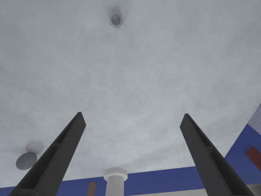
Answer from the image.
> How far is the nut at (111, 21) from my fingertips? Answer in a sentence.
Measured at the fingertips, my distance to the nut at (111, 21) is 12.3 cm.
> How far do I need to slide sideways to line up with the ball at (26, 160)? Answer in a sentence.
With respect to the gripper tips, the lateral displacement of the ball at (26, 160) is 28.1 cm left.
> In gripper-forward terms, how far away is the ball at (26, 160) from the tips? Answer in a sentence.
The remaining forward travel before the fingers are even with the ball at (26, 160) is 6.1 cm.
